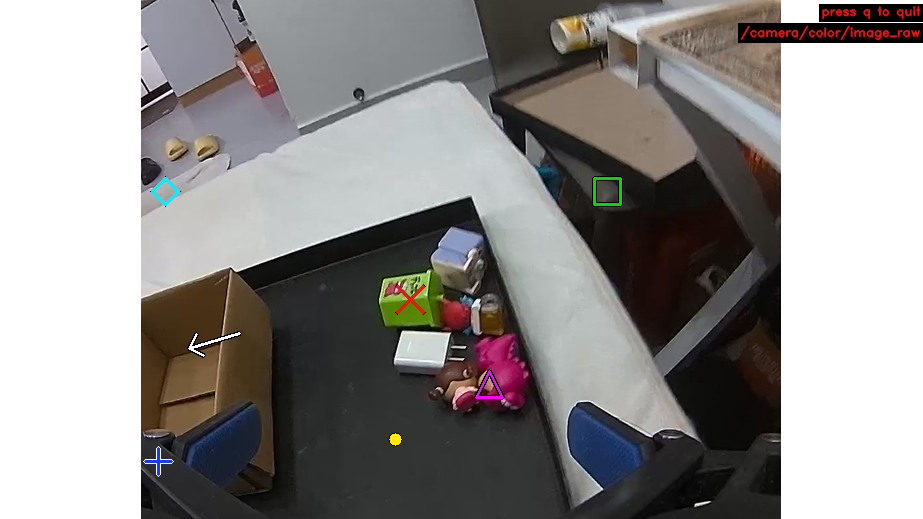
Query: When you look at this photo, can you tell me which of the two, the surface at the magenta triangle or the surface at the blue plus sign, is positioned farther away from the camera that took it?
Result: The surface at the magenta triangle
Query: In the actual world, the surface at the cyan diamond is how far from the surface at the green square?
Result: Roughly 178.9 cm
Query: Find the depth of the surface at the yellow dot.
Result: Roughly 36.3 cm
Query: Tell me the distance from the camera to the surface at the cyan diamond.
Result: Roughly 166.6 cm
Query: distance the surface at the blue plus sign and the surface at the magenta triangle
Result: Roughly 30.2 cm
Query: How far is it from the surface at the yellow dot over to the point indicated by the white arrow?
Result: Roughly 26.4 cm
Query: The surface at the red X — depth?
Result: Roughly 40.2 cm
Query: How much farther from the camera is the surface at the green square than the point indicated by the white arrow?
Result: Roughly 7.5 cm
